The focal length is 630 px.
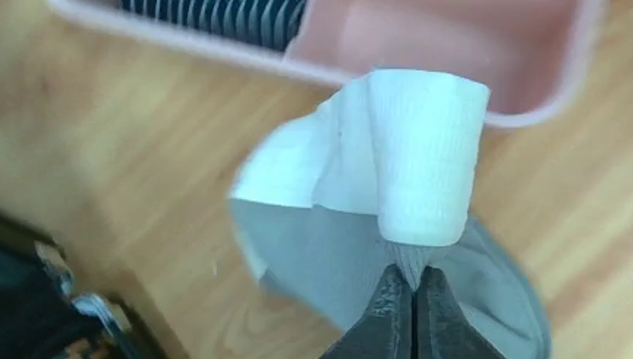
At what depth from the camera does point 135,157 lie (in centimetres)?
36.8

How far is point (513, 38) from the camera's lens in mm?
318

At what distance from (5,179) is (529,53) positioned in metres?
0.30

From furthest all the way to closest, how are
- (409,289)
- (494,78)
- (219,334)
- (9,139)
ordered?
1. (9,139)
2. (219,334)
3. (494,78)
4. (409,289)

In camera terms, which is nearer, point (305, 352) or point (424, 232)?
point (424, 232)

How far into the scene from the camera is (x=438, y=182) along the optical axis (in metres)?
0.13

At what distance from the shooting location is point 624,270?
1.003ft

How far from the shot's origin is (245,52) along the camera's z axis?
270 millimetres

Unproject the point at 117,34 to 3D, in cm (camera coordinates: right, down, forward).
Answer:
(-10.8, -8.0, 37.6)

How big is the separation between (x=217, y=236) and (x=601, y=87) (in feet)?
0.72

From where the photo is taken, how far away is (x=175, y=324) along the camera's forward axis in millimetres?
355

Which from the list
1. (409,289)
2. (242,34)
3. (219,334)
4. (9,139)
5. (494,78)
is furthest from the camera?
(9,139)

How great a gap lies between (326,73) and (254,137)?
10.0cm

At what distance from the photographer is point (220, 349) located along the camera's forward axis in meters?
0.35

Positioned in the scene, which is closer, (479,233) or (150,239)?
(479,233)

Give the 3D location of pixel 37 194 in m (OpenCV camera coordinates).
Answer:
(-0.152, 0.009, 0.378)

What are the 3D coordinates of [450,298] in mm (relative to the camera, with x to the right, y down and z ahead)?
(25, 23, 117)

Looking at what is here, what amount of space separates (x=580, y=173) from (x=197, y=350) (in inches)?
8.86

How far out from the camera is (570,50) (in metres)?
0.24

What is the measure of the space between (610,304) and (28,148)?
0.33m

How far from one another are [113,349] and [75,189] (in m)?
0.10

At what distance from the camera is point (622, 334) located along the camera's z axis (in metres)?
0.30

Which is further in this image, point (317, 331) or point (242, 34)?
point (317, 331)
